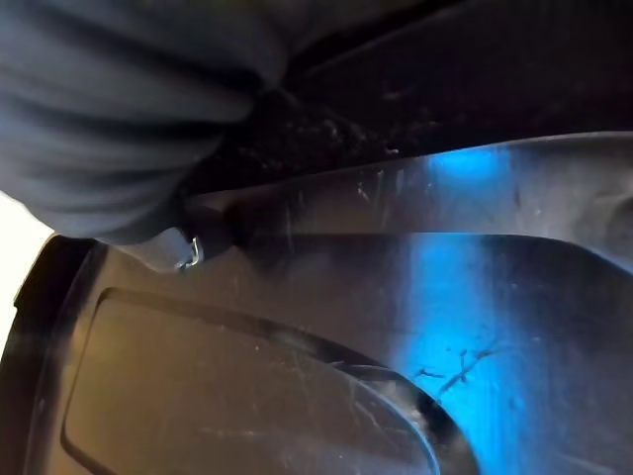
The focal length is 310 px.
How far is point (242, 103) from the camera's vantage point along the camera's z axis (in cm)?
6.6

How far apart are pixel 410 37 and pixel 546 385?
0.228 ft

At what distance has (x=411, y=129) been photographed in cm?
7.3

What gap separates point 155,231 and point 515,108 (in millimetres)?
86

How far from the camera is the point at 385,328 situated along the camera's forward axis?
0.074 meters

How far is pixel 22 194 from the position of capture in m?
0.061

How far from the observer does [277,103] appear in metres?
0.079

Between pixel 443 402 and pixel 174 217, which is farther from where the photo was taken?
pixel 174 217

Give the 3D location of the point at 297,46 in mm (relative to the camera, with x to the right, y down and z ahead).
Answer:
(-1, -44, 66)

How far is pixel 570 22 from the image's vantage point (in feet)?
0.168

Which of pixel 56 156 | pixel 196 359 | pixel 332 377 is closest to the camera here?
pixel 56 156

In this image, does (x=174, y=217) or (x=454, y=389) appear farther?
(x=174, y=217)

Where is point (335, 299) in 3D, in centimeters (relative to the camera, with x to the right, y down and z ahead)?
(0.9, 1.2, 8.2)

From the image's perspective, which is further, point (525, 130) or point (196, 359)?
point (196, 359)

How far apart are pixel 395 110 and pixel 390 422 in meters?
0.070

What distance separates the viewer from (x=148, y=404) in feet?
0.399

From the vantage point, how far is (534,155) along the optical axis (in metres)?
0.061

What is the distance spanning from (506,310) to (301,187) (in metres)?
0.060

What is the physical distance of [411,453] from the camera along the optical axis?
0.067m

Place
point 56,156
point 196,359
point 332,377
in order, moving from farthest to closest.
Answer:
point 196,359 → point 332,377 → point 56,156

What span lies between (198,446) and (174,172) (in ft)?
0.288

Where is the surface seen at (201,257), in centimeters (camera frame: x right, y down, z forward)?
(-3.2, 0.2, 9.8)

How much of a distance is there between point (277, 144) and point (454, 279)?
0.188 feet
